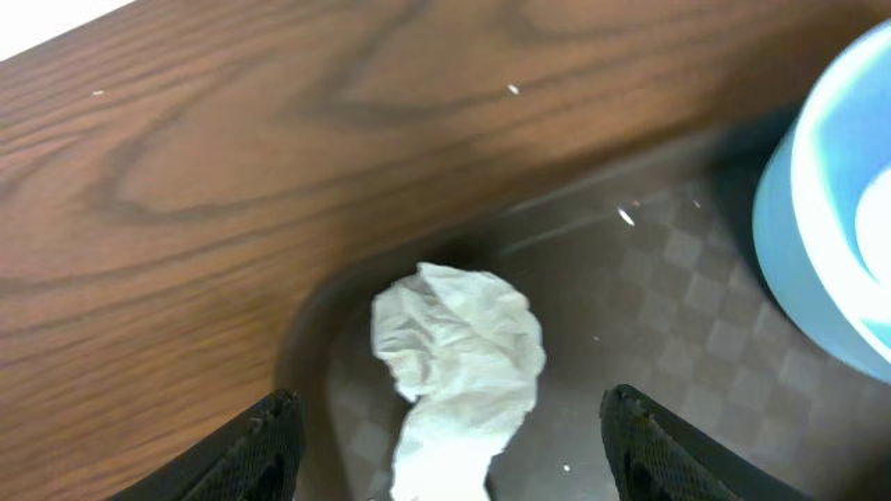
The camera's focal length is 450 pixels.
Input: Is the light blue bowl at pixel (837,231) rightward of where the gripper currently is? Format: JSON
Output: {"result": true}
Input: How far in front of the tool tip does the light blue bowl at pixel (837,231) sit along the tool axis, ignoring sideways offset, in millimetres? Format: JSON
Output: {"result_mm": 71}
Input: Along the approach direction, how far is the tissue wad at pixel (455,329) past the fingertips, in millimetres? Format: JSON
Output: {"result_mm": 50}
